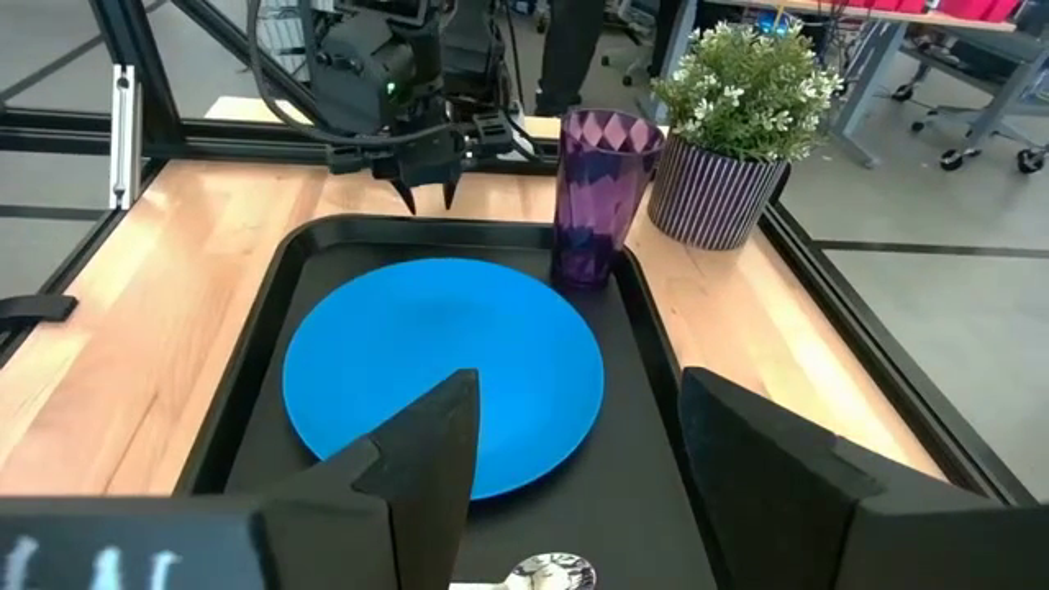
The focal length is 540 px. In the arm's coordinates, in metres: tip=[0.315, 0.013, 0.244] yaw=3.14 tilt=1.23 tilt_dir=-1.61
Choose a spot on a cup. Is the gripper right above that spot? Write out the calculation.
Cup: at (603, 194)
Going straight down, the gripper lands: below the picture
Error right in the picture ≈ 0.065 m
Error up in the picture ≈ 0.322 m
Picture right, in the arm's axes = (cos(yaw), sin(yaw)) = (cos(3.14), sin(3.14)) = (-1.000, 0.002)
Picture up, in the arm's axes = (-sin(yaw), cos(yaw)) = (-0.002, -1.000)
Move = error right × picture right + error up × picture up = 0.065 × (-1.000, 0.002) + 0.322 × (-0.002, -1.000) = (-0.066, -0.322) m
Goal = tip + move = (0.315, 0.013) + (-0.066, -0.322) = (0.249, -0.309) m
Length of the move = √((-0.066)² + (-0.322)²) = 0.329 m
Lined up (within 0.02 m)? 0.329 ≥ 0.02, so no
